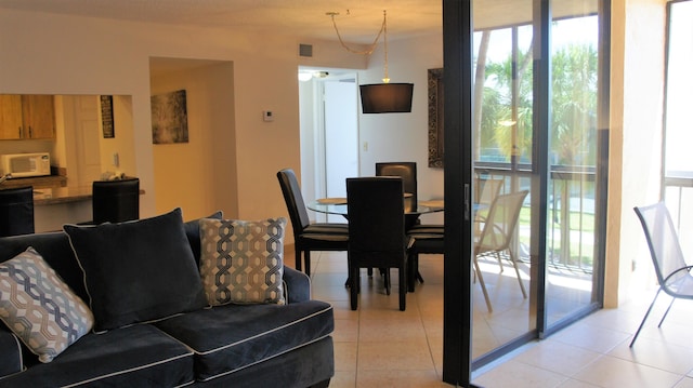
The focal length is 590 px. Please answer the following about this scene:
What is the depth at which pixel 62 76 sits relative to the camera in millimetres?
4988

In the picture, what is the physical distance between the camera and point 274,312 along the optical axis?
289 cm

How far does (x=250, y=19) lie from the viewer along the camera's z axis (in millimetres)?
5340

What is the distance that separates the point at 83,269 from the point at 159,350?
2.01ft

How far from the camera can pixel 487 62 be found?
297cm

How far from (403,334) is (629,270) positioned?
1758mm

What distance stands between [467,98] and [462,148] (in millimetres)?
239

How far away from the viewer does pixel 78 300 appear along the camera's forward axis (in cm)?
267

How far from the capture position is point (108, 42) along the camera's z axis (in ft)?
17.1

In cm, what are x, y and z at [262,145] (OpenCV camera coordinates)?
(-90, -52, 630)

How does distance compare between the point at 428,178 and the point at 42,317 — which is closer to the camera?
the point at 42,317

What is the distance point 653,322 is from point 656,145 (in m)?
1.28

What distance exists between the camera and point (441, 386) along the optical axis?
302 cm

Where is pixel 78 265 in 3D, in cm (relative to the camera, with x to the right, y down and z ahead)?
(-129, 34, 283)

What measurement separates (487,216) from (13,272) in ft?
7.30

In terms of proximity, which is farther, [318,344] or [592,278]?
[592,278]

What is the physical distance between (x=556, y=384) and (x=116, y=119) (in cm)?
470

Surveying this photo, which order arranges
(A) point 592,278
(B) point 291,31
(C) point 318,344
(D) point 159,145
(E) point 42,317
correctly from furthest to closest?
(D) point 159,145 → (B) point 291,31 → (A) point 592,278 → (C) point 318,344 → (E) point 42,317

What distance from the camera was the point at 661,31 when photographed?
4180 millimetres

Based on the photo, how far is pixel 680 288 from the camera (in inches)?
134

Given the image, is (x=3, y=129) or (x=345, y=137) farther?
(x=345, y=137)

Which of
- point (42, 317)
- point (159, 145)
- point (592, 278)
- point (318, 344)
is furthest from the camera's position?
point (159, 145)

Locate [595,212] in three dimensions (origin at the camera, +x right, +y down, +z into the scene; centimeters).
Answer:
(170, 13, 402)
